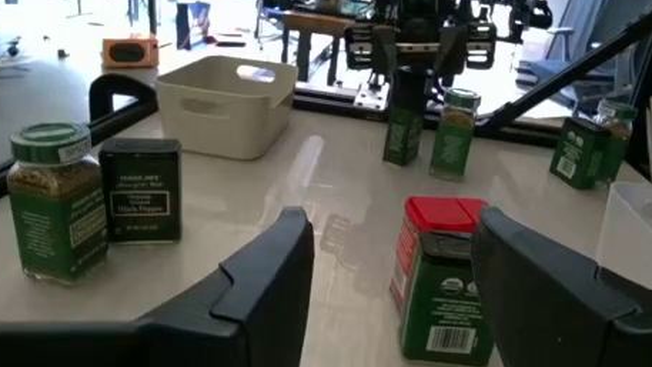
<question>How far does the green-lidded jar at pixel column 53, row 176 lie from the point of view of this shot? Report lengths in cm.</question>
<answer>33.2 centimetres.</answer>
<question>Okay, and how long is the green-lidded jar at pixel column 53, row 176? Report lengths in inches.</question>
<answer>5.0 inches.</answer>
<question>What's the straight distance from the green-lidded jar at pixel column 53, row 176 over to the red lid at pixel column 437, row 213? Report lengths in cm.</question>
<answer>27.7 centimetres.</answer>
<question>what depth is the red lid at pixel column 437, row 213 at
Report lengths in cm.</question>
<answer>32.3 centimetres.</answer>
